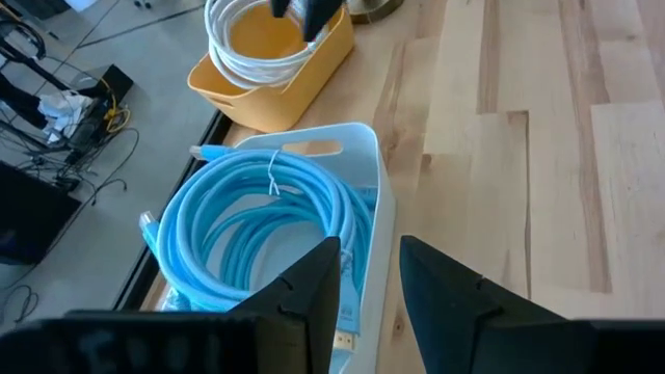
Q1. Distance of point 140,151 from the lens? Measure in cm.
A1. About 235.0 cm from the camera.

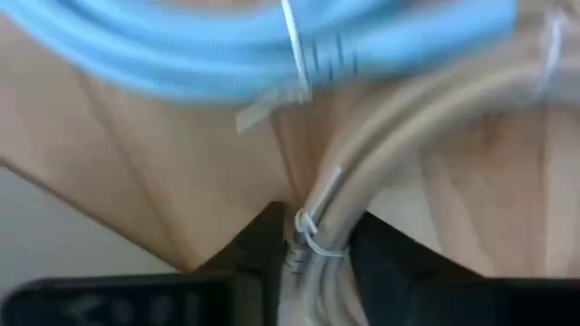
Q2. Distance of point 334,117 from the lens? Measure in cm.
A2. About 8.7 cm from the camera.

